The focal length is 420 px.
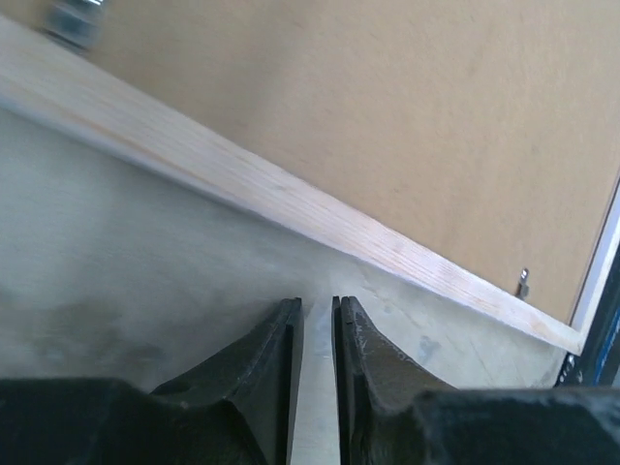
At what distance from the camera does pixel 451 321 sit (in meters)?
0.209

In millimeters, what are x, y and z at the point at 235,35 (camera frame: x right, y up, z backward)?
(-21, 56, -119)

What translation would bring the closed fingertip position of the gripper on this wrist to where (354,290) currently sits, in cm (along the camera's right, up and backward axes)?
(1.4, 0.3, -1.8)

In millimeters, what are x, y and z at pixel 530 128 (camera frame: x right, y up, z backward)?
(118, 56, -213)

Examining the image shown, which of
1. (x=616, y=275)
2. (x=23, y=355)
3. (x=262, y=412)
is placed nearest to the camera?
(x=262, y=412)

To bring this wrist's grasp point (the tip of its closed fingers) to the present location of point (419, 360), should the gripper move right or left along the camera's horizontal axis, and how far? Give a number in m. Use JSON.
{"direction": "right", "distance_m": 0.050}

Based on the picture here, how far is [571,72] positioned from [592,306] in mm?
186

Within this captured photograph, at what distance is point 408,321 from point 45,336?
0.139 metres

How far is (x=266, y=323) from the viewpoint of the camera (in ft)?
0.380

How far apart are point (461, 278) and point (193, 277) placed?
0.130 metres

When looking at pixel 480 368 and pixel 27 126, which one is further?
pixel 480 368

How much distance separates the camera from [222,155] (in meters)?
0.122

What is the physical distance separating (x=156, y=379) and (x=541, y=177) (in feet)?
0.718

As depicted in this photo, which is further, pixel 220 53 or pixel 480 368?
pixel 480 368

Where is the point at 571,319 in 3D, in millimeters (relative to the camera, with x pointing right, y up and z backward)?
(197, -65, -297)

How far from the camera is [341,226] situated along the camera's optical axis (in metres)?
0.151

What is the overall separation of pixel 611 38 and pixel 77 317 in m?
0.318

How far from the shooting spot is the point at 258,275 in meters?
0.140

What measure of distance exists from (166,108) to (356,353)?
0.254 feet

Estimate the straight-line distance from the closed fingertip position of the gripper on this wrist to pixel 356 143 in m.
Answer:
0.060

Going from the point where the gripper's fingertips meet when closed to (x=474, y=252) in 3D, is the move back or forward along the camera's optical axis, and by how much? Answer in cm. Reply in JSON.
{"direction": "forward", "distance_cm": 5.7}

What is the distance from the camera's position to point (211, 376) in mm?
79

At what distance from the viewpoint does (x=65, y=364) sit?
113 mm

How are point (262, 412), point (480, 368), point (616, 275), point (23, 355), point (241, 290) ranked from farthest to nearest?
1. point (616, 275)
2. point (480, 368)
3. point (241, 290)
4. point (23, 355)
5. point (262, 412)

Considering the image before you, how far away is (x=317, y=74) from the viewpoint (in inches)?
5.35

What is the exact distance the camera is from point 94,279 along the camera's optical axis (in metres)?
0.113
